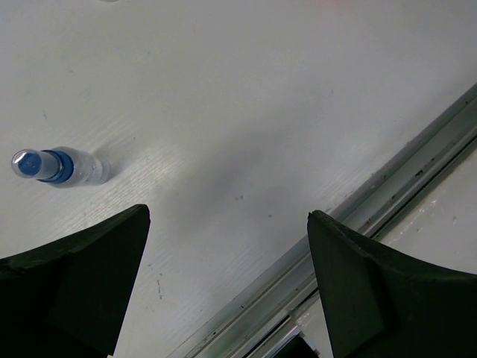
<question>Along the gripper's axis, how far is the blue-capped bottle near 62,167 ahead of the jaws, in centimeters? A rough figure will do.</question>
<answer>5 centimeters</answer>
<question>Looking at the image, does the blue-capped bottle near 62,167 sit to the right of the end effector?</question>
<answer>no</answer>
